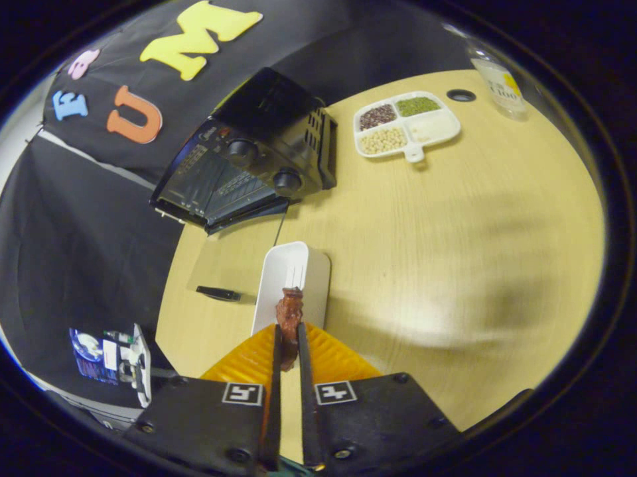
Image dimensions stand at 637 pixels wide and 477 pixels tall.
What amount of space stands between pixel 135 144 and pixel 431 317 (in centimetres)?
108.0

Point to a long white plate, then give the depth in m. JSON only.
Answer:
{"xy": [294, 268], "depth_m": 0.273}

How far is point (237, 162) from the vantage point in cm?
22.1

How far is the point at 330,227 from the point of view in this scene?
289mm

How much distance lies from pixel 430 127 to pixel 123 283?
1422mm

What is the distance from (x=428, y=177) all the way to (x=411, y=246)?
101 mm

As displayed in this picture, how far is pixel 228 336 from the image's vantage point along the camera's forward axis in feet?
1.03

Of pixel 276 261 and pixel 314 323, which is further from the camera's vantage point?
pixel 276 261

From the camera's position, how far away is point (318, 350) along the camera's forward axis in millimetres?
103

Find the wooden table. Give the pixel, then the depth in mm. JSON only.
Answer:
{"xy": [457, 252], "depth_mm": 178}

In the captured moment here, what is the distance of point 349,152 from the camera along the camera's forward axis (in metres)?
0.33

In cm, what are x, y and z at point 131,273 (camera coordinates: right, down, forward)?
(-101.7, 22.0, 81.6)

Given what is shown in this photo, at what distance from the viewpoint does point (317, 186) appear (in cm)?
27.7

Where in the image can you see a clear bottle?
(498, 83)

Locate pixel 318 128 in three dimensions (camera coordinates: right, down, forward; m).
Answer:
(0.007, -0.205, 0.306)

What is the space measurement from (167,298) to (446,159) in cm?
90.9

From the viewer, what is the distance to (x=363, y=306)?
21.7 cm

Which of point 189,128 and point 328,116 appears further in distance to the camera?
point 189,128

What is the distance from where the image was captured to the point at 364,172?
290 mm

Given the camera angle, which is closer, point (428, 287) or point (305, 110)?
point (428, 287)

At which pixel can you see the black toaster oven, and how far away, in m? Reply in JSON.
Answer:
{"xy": [251, 156], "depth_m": 0.212}
